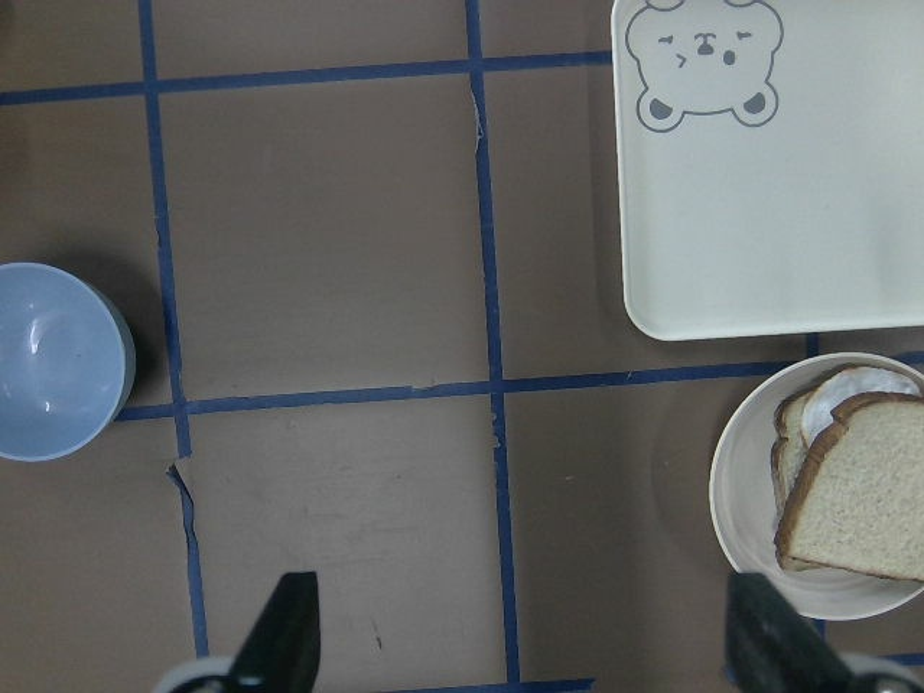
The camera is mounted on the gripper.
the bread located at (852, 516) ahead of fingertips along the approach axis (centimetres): 31.2
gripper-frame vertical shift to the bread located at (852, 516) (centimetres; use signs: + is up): -9.8
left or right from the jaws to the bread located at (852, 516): right
